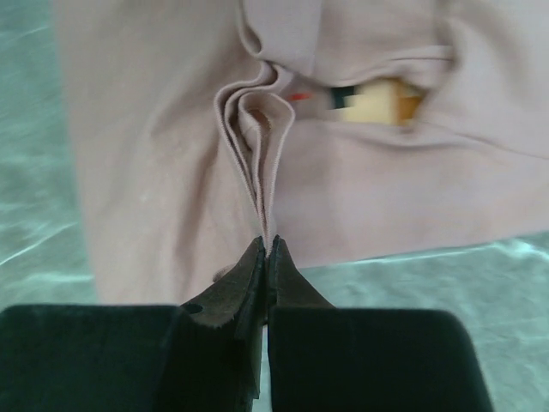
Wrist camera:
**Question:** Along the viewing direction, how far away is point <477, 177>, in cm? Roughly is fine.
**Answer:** I'd say 22 centimetres.

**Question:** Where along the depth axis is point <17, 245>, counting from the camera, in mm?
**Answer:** The camera is 221 millimetres from point <17, 245>.

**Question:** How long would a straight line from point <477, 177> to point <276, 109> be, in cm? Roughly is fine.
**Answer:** Straight line: 14 centimetres.

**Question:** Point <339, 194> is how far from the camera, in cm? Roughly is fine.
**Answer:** 22 centimetres.

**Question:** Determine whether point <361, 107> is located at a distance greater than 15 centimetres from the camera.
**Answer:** yes

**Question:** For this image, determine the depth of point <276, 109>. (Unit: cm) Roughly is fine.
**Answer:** I'd say 17 centimetres.

